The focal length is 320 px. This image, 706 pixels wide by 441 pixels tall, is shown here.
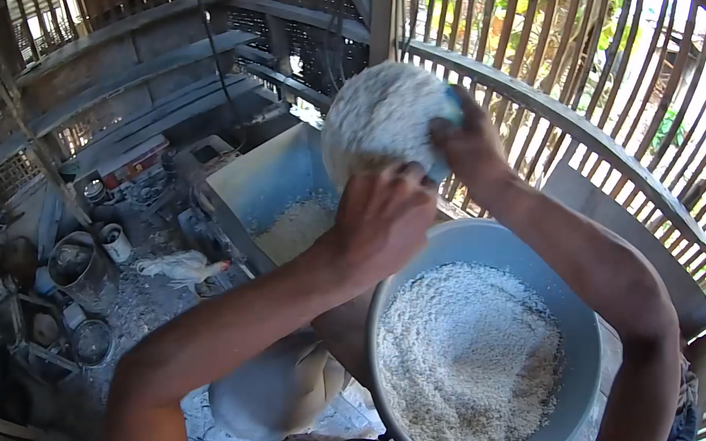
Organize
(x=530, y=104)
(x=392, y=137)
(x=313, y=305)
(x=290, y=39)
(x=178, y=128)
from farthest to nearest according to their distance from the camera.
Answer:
1. (x=178, y=128)
2. (x=290, y=39)
3. (x=530, y=104)
4. (x=392, y=137)
5. (x=313, y=305)

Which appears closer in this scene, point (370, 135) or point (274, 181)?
point (370, 135)

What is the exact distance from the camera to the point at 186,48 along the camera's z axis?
141.4cm

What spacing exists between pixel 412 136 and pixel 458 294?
0.377m

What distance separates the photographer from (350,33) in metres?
1.009

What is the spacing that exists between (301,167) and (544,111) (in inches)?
27.71

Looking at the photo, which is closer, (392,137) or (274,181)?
(392,137)

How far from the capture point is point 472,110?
0.951 feet

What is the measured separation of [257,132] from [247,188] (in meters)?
0.947

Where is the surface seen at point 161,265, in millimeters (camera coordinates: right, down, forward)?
(-845, 214, 1213)

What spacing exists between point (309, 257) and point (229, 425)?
97.2 cm

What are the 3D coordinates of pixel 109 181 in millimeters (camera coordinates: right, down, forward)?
(-1329, -202, 1356)

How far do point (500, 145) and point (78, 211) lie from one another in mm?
1778

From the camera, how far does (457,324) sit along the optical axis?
1.854ft

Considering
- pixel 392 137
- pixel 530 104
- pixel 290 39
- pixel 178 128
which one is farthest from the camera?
pixel 178 128

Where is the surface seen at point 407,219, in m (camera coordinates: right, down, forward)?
(0.043, 0.000, 0.246)

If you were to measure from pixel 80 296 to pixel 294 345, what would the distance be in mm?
1217

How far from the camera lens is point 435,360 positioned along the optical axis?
50.0cm

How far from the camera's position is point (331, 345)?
0.523 m

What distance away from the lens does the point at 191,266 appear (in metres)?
1.206

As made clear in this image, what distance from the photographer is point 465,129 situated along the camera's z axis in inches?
11.06

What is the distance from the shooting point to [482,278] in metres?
0.595

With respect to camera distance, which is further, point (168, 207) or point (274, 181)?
point (168, 207)
